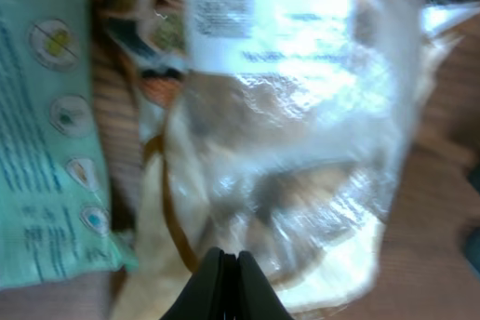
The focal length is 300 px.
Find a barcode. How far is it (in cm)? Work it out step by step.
Position in the image: (222, 4)
Opposite edges: (195, 13), (252, 13)
Span in pixels = 252 - 195 = 57 px
Physical span ≈ 1.6 cm
Distance = focal length * physical span / span in pixels = 300 * 1.6 / 57 = 8.4 cm
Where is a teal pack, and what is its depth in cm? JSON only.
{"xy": [20, 199], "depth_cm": 9.8}
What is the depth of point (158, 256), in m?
0.134
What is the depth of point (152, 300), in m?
0.131
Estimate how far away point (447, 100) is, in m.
0.160
